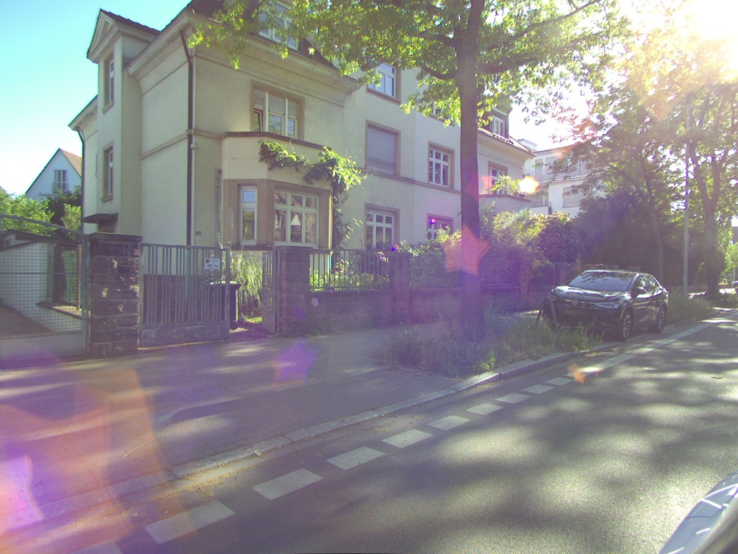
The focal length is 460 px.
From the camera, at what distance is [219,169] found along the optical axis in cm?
1329

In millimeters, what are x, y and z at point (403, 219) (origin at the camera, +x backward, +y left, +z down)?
(-19461, -1424, -2331)

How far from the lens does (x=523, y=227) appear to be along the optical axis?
22172mm

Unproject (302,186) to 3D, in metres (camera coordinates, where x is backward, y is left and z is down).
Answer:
(-14.12, 2.08, -2.72)

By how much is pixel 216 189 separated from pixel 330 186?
378cm

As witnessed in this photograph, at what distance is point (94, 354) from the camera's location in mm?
6755

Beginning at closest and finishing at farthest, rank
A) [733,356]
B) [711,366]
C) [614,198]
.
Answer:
[711,366], [733,356], [614,198]

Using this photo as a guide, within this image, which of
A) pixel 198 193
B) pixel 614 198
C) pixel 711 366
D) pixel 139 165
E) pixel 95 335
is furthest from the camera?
pixel 614 198

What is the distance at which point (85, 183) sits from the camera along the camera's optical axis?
21210mm

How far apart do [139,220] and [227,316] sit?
7838 millimetres

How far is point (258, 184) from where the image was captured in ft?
43.1

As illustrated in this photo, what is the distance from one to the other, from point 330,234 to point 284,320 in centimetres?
663

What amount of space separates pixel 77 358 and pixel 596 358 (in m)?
8.63

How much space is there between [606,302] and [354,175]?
28.7 ft

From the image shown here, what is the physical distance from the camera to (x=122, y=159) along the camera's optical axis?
15.4 m

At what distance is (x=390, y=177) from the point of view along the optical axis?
18836 mm

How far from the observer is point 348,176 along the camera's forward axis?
599 inches

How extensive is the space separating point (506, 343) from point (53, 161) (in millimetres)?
59813

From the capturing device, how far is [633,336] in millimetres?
11345

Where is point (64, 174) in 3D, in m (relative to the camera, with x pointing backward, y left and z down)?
(-51.37, 35.29, -11.42)

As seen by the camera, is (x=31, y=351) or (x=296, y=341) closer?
(x=31, y=351)

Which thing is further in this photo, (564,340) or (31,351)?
(564,340)

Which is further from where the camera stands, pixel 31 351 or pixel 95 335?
pixel 95 335
